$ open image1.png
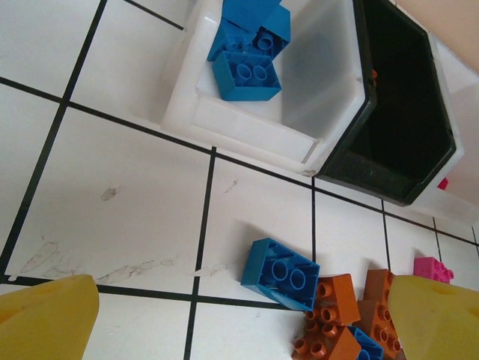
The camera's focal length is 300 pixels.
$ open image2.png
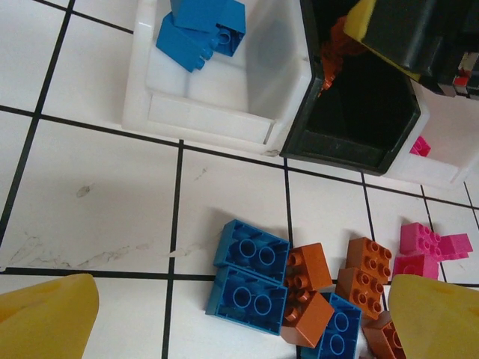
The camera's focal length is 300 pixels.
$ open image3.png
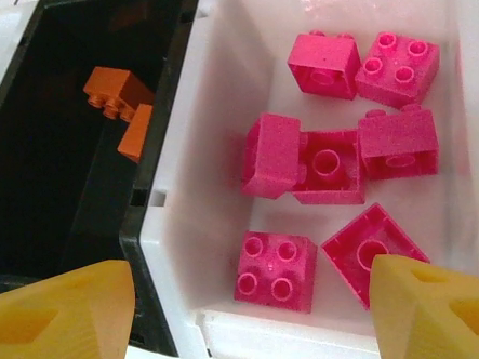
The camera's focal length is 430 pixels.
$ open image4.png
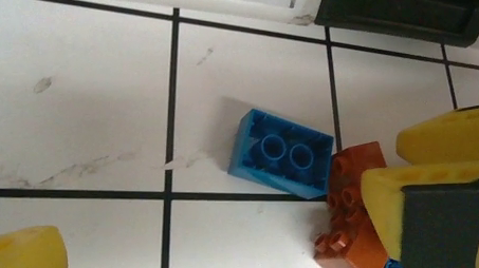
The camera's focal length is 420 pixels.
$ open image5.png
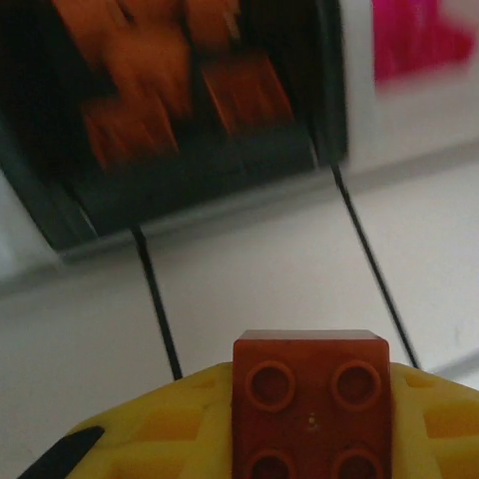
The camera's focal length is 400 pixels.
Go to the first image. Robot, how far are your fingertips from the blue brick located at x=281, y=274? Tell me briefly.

11.0 cm from the fingertips.

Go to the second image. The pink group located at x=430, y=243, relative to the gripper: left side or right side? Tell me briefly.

Pretty sure it's right.

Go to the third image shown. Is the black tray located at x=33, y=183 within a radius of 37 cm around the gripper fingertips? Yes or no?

Yes

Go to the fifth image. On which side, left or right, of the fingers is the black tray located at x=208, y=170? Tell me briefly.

Confirmed: left.

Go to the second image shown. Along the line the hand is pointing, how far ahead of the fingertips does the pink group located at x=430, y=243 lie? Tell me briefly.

17.2 cm more.

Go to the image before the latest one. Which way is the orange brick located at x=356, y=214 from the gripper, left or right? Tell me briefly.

My answer: right.

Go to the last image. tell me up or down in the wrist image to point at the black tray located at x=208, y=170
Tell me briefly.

The answer is up.

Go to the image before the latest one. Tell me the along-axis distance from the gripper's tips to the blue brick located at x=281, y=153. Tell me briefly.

Roughly 10.7 cm.

